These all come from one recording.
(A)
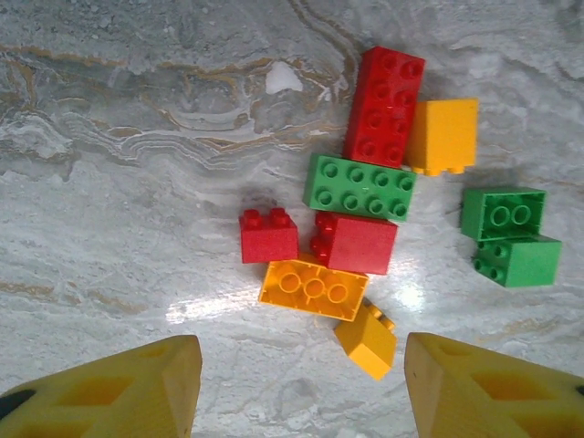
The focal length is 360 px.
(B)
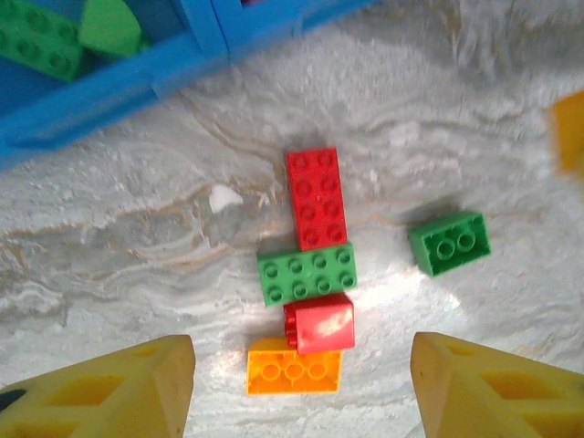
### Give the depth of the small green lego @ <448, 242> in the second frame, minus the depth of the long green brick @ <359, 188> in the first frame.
3.2 centimetres

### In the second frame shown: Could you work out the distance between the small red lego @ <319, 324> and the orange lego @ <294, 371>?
about 4.3 centimetres

